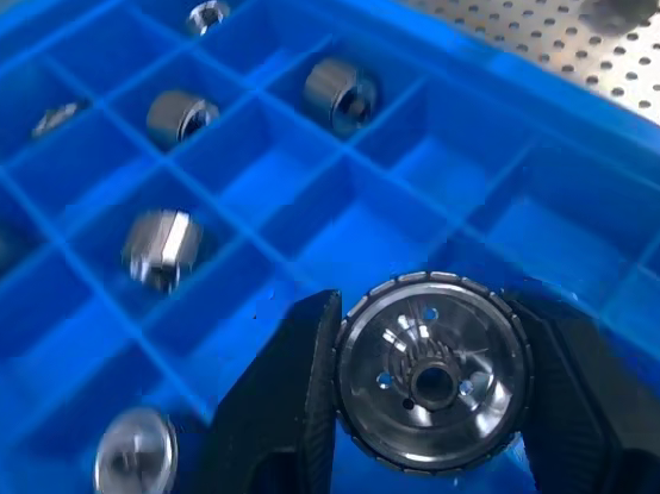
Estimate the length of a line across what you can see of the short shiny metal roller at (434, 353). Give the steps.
Real size ~ 3.8 cm
Edges: (434, 273), (434, 473)
Apparent size = 473 - 273 = 200 px
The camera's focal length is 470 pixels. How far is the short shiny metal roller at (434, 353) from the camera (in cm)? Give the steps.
Distance from the camera = focal length * real size / apparent size = 470 * 3.8 / 200 = 8.9 cm
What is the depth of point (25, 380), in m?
0.18
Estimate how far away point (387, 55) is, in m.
0.20
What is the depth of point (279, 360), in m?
0.08
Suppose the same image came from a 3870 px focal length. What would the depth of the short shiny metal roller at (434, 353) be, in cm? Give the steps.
Distance from the camera = focal length * real size / apparent size = 3870 * 3.8 / 200 = 73.5 cm
